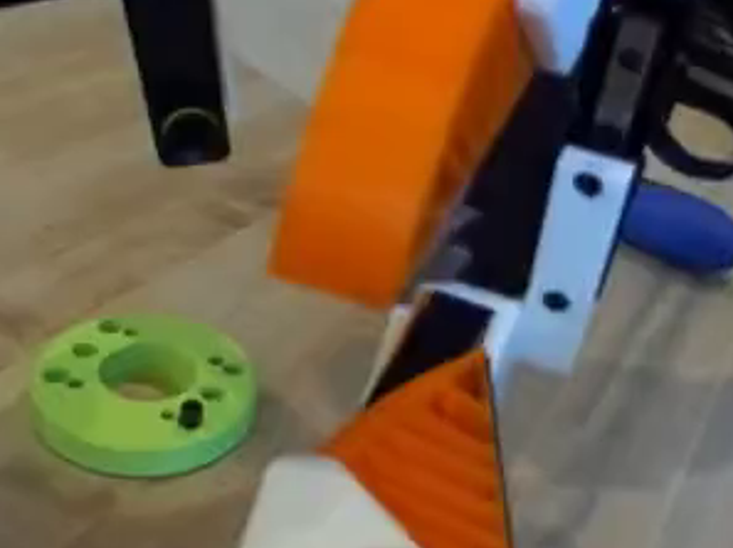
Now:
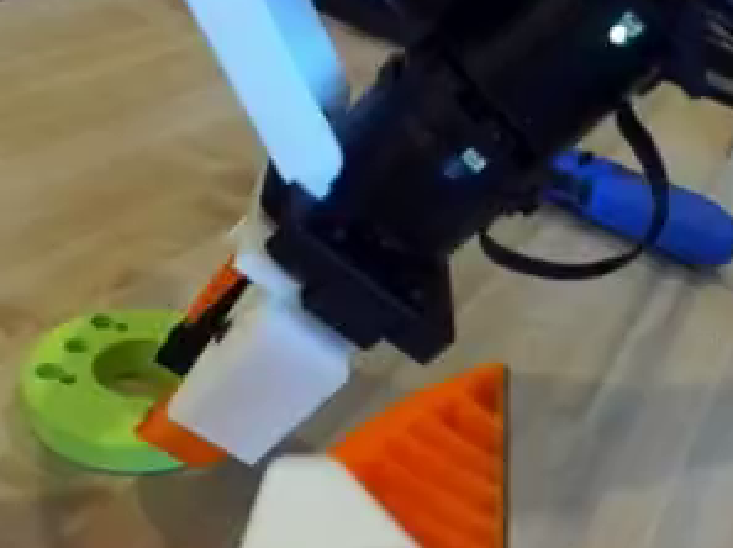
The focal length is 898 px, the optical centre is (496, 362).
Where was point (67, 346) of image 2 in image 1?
[75, 351]
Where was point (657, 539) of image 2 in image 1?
[661, 542]
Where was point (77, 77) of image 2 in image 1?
[85, 84]
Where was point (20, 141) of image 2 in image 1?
[29, 147]
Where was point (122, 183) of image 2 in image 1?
[129, 189]
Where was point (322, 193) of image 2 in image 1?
hidden
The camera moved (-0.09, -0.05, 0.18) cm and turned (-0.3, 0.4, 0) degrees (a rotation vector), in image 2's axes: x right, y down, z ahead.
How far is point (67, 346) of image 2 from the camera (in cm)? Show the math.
Match in image 1: (75, 351)
Lens distortion: small
Without the rotation = (75, 351) rotated by (0.3, -0.4, 0) degrees = (67, 346)
Parallax in x = 67 - 67 = 0 px, too small to triangulate
Depth ~ 37.8 cm
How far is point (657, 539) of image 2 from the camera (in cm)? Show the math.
Match in image 1: (661, 542)
Lens distortion: small
Without the rotation = (661, 542) rotated by (0.3, -0.4, 0) degrees = (654, 537)
Parallax in x = 654 - 657 = -3 px, too small to triangulate
Depth ~ 39.7 cm
